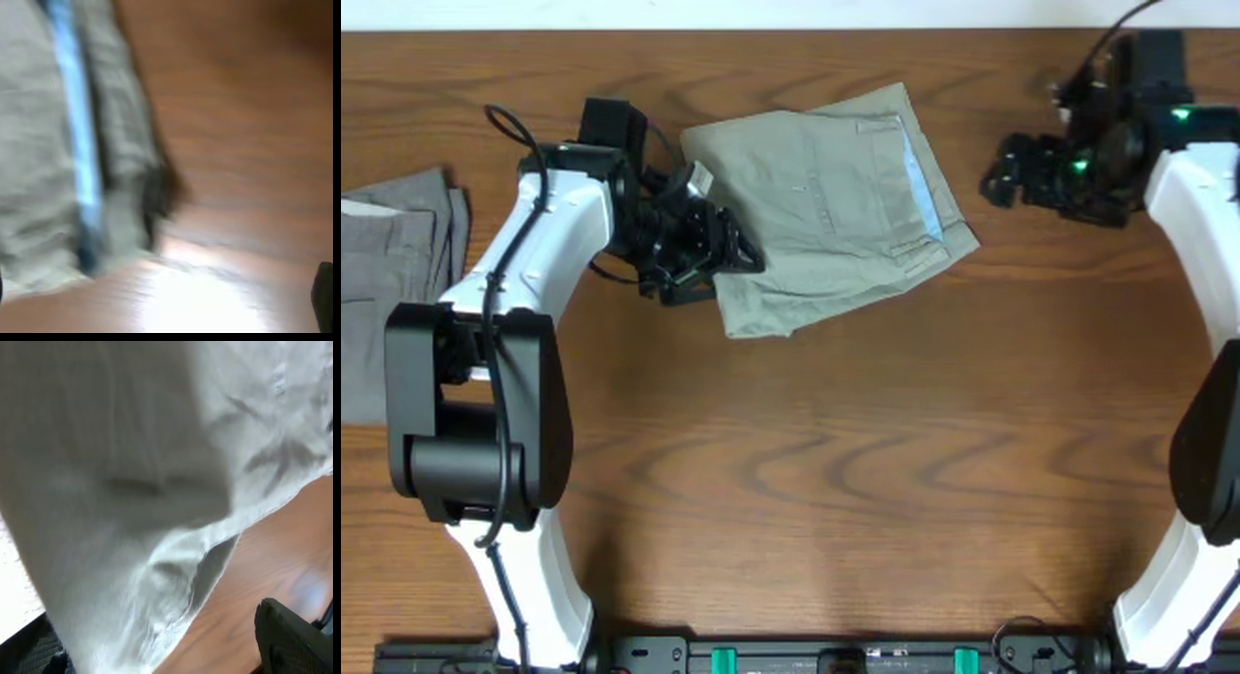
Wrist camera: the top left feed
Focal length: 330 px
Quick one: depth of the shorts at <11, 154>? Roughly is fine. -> 25 cm
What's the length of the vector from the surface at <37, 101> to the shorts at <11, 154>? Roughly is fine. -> 5 cm
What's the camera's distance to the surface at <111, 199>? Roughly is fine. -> 23 cm
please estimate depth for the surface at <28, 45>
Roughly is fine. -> 24 cm
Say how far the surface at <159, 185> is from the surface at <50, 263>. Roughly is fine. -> 11 cm
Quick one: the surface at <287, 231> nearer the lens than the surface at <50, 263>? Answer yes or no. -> yes
